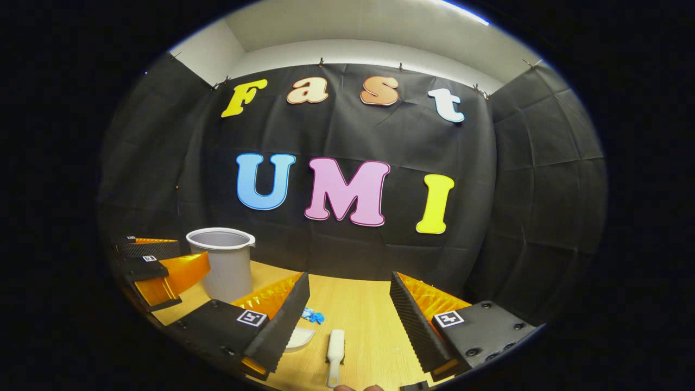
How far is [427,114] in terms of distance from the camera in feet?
2.27

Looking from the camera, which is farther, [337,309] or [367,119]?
[367,119]

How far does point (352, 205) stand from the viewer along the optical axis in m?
0.63

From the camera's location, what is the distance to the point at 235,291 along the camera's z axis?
0.33 m

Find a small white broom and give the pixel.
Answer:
[335,347]

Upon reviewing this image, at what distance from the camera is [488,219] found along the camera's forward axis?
643 mm

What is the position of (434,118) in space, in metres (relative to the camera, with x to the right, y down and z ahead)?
(0.419, -0.454, 0.690)

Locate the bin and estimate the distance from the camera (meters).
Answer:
[222, 263], 0.320 meters

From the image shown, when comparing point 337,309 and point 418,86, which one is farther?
point 418,86

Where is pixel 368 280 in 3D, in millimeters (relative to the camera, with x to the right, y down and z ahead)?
(86, 385, 657)

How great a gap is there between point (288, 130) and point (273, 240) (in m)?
0.53

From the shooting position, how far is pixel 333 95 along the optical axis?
0.68 m

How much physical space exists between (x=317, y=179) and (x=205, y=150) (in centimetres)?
64.7

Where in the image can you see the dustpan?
[300, 338]

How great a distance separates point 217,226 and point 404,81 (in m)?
1.30

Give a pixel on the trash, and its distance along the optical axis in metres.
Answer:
(313, 315), 0.387 metres

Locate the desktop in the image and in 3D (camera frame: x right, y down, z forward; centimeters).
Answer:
(369,315), at (6.5, 40.5, 42.4)

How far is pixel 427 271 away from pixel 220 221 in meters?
0.96

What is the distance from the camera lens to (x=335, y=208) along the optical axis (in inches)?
24.73

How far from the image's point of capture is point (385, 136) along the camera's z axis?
0.66 m

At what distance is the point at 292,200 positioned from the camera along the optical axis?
2.090 feet
